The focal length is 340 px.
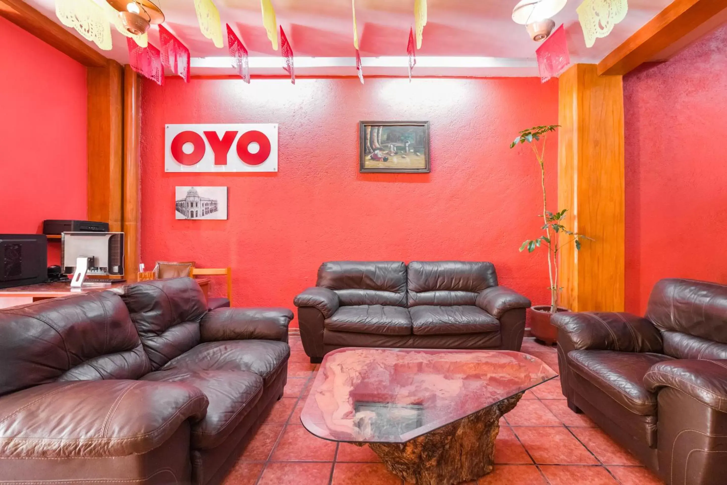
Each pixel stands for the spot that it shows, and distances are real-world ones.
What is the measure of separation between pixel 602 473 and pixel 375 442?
4.15 feet

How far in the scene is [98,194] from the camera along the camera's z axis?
11.9ft

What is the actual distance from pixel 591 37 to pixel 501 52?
102cm

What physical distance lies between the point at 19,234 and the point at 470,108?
169 inches

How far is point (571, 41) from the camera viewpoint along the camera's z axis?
3225 mm

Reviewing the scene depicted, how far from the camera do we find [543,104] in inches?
151

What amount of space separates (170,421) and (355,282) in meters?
2.51

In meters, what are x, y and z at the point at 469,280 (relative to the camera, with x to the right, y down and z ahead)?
(1.10, 0.39, 3.51)

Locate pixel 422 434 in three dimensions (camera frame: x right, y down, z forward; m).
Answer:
(0.21, 0.69, 1.21)

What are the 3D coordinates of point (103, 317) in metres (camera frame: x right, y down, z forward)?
(-1.24, 0.36, 1.61)

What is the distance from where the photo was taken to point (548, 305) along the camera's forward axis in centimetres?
379

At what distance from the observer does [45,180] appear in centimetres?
316

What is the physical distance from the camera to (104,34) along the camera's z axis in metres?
2.71

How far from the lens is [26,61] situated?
2.96 metres

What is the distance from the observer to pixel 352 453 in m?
1.77

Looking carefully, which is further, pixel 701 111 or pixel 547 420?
pixel 701 111

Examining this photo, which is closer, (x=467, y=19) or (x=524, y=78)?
(x=467, y=19)

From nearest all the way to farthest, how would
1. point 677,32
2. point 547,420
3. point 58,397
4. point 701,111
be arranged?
point 58,397
point 547,420
point 677,32
point 701,111

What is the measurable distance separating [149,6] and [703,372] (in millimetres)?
3641

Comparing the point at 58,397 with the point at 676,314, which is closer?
the point at 58,397

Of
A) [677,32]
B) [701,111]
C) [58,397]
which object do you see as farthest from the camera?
[701,111]

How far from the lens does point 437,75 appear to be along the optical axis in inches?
150

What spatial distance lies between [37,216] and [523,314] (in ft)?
14.7
